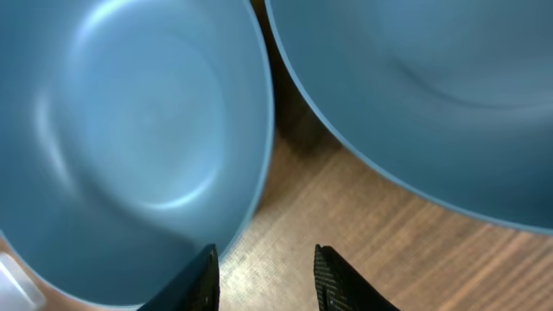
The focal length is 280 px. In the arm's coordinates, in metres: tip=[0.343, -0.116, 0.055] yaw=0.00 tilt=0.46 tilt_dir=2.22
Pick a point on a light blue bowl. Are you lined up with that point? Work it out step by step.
Light blue bowl: pixel (421, 73)
Spot straight below the gripper: (308, 208)
Gap right in the image ≈ 0.055 m
Gap up in the image ≈ 0.071 m
Image right, in the arm's axes = (cos(yaw), sin(yaw)) = (cos(0.00), sin(0.00)) = (1.000, 0.000)
Image up, in the arm's axes = (-sin(yaw), cos(yaw)) = (0.000, 1.000)
Move = gap right × image right + gap up × image up = 0.055 × (1.000, 0.000) + 0.071 × (0.000, 1.000) = (0.055, 0.071) m
New position = tip + move = (0.343, -0.116) + (0.055, 0.071) = (0.398, -0.045) m
Distance to move = √(0.055² + 0.071²) = 0.090 m
Lined up (within 0.02 m)? 0.090 ≥ 0.02, so no
